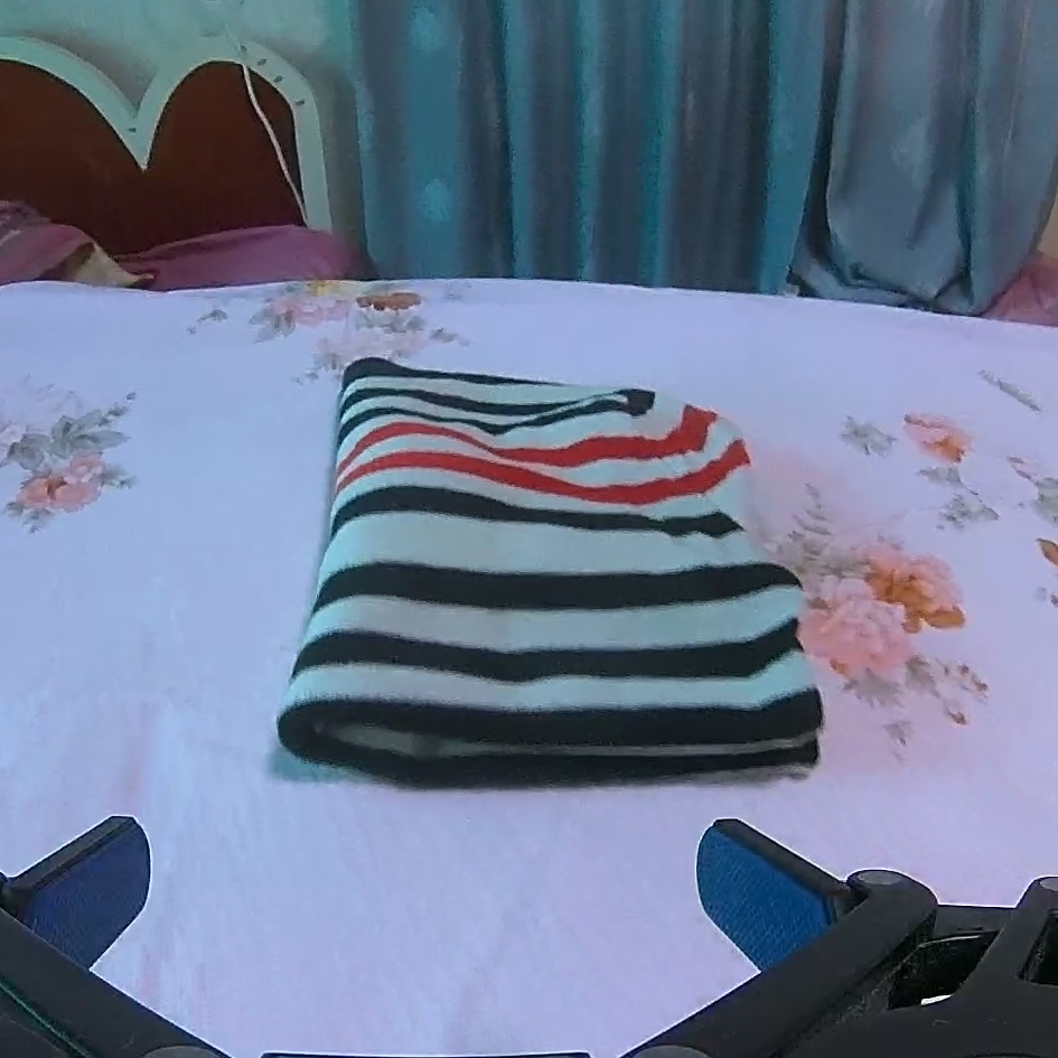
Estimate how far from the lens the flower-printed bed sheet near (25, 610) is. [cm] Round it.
43 centimetres, roughly.
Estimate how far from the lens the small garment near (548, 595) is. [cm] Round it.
34 centimetres, roughly.
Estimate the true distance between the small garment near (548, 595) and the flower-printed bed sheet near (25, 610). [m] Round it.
About 0.29 metres, straight-line.
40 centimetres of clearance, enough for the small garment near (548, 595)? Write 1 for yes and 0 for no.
1
